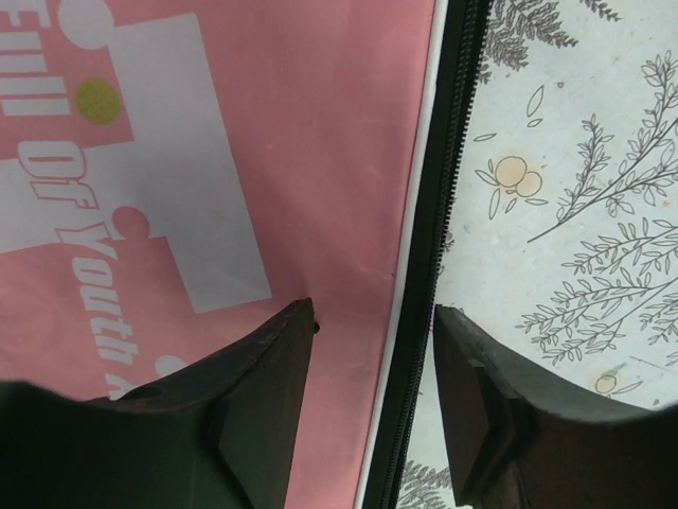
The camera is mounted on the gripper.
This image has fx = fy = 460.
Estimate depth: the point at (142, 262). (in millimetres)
147 millimetres
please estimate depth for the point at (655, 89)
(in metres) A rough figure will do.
0.13 metres
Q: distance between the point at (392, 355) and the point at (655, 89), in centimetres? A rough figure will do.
12 centimetres
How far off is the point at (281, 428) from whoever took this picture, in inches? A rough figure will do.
4 inches
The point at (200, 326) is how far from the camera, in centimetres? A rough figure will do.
15 centimetres
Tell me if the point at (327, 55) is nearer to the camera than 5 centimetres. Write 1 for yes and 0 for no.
0
